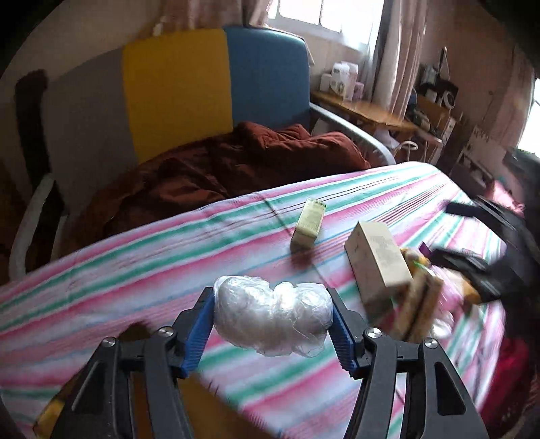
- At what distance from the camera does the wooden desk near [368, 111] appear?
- About 86.4 cm from the camera.
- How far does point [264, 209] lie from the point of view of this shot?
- It's about 32.6 cm away.
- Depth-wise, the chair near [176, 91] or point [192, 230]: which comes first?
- Point [192, 230].
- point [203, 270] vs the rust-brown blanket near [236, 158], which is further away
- The rust-brown blanket near [236, 158] is further away.
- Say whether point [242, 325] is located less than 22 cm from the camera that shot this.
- yes
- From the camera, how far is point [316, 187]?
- About 38.0 cm.
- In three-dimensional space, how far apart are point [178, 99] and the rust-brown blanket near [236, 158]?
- It comes to 33.0 cm.
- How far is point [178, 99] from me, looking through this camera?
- 55.4 cm or so.
